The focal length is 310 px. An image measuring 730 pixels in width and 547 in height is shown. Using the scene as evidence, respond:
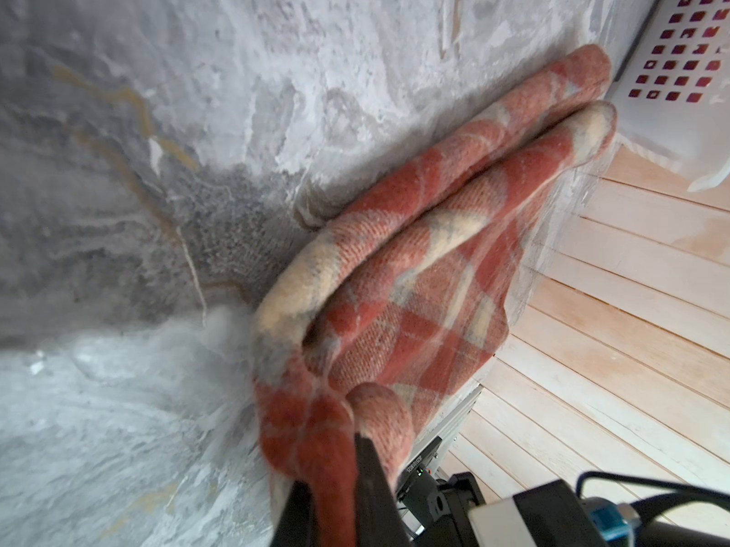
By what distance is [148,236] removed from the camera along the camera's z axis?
0.07m

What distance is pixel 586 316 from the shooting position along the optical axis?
623 millimetres

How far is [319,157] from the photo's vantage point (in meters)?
0.10

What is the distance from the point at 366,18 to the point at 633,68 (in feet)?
1.09

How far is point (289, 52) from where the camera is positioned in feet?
0.25

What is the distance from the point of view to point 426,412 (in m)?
0.24

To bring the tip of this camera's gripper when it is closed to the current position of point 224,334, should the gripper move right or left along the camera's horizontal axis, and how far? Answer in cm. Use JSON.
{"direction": "left", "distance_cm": 4.0}

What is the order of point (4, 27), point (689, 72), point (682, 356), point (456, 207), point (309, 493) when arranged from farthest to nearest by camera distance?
1. point (682, 356)
2. point (689, 72)
3. point (456, 207)
4. point (309, 493)
5. point (4, 27)

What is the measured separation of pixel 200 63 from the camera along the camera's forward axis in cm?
6.4

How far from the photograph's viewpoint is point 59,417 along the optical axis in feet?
0.24

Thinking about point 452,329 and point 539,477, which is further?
point 539,477

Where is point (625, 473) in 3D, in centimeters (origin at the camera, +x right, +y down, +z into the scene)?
(49.0, 35.5, 61.7)

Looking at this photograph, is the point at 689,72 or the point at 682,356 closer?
the point at 689,72

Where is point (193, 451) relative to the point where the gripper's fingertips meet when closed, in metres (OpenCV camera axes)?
(-0.060, 0.014, 0.021)

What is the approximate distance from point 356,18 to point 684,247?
2.218ft

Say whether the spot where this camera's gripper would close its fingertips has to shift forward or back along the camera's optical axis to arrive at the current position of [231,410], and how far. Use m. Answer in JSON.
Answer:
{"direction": "forward", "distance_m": 0.027}

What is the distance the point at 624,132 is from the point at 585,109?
0.654 feet

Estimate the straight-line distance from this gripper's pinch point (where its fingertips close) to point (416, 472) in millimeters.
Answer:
504

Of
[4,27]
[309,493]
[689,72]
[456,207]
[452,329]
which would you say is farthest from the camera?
[689,72]

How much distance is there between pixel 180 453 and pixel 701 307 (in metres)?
0.73

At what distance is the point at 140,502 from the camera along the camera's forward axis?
106 mm

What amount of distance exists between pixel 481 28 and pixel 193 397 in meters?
0.17

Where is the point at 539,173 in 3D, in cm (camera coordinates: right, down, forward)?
(8.1, -4.4, 15.2)

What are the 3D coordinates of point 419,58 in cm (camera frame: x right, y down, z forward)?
(1.9, -7.2, 11.3)

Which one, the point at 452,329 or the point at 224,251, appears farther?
the point at 452,329

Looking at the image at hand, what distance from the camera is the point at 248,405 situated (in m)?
0.13

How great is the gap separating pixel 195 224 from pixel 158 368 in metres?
0.04
